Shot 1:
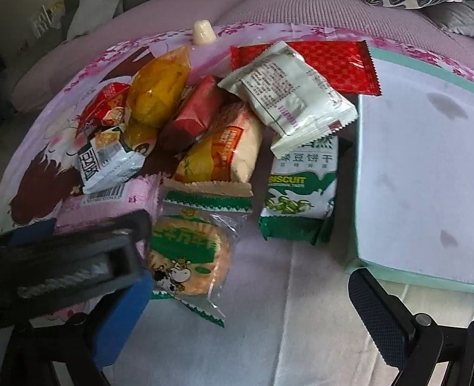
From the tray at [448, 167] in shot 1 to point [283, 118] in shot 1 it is 14 centimetres.
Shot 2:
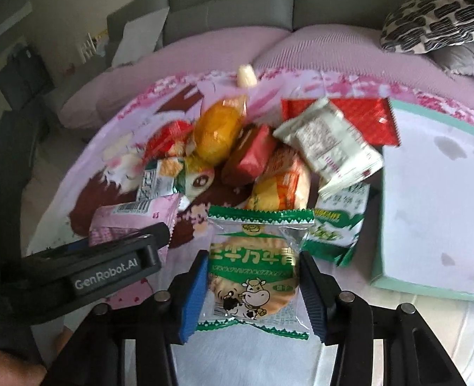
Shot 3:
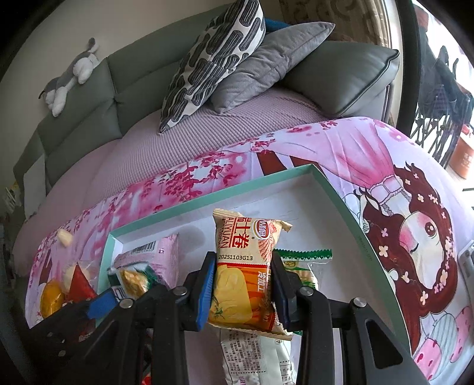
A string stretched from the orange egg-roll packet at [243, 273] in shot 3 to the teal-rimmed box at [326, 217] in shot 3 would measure 12 centimetres.
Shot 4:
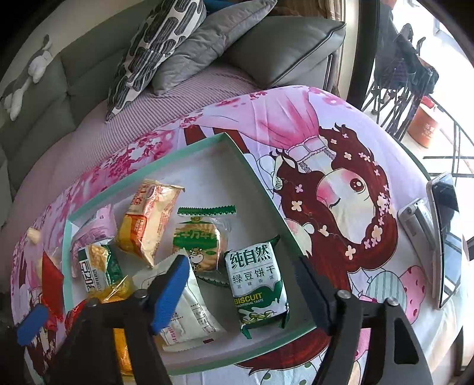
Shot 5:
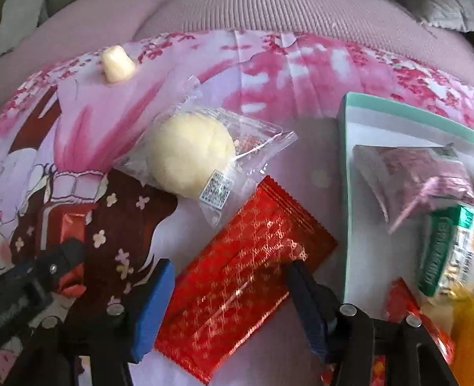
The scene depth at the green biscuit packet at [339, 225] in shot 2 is 14 centimetres.
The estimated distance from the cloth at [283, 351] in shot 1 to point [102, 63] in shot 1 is 51 centimetres.
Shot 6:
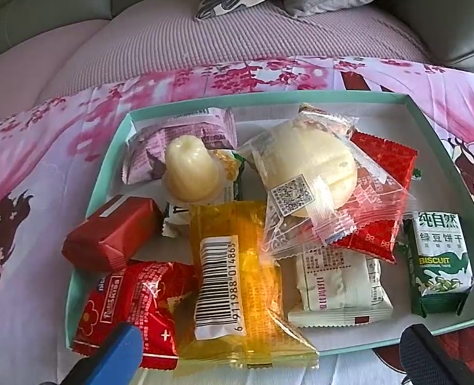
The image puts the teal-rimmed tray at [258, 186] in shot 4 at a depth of 18 centimetres.
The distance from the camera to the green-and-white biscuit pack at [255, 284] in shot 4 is 13 centimetres.
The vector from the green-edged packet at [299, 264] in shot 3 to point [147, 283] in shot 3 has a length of 13 centimetres.
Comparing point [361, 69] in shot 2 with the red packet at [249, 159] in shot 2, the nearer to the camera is the red packet at [249, 159] in shot 2.
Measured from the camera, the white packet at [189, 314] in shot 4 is 12 centimetres away.
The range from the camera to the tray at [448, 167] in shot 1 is 13 centimetres.
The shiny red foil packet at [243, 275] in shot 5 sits 12 centimetres from the camera.
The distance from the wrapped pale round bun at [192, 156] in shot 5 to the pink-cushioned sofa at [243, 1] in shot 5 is 31 centimetres.
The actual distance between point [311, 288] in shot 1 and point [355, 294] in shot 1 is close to 3 centimetres.
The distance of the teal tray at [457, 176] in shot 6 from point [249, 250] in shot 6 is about 18 centimetres.
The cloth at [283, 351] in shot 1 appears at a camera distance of 11 centimetres.
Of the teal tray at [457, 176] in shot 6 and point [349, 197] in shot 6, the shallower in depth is point [349, 197] in shot 6.
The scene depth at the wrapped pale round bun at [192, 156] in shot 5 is 13 centimetres.
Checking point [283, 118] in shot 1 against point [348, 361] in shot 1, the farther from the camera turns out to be point [283, 118] in shot 1.
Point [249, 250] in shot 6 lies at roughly 15 centimetres from the camera.
